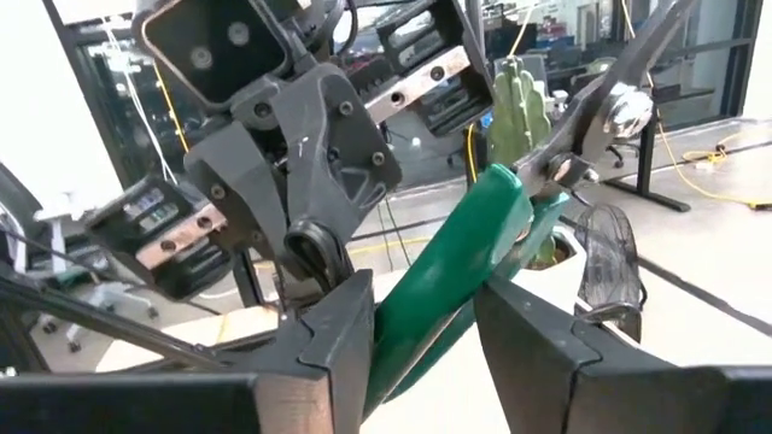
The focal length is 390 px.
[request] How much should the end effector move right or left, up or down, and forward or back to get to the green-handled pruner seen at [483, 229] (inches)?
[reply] You'd move 0.4 in to the right, 0.8 in up and 0.4 in back.
